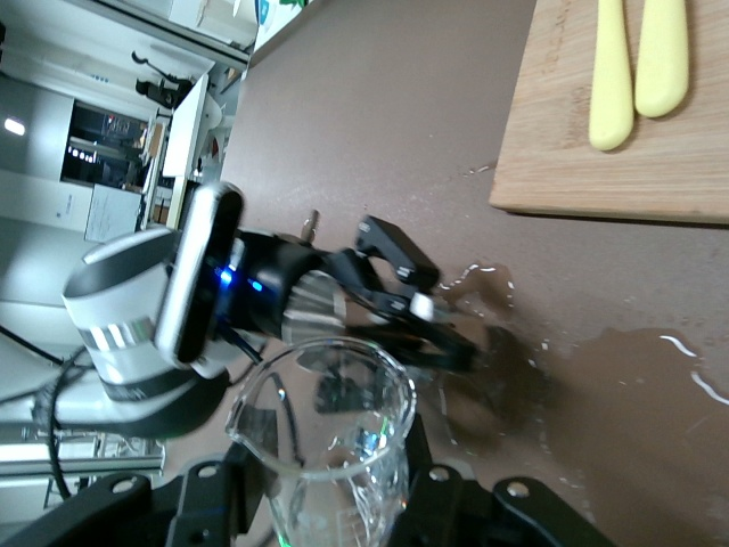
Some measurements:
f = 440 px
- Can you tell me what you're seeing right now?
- I see a clear glass beaker at my gripper, another robot arm beside it, liquid spilled on a brown tabletop, and a wooden board with two yellow handles on it.
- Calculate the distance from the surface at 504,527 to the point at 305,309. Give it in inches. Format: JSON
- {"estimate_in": 5.4}
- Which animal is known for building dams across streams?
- The beaver
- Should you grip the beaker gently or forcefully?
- Gently
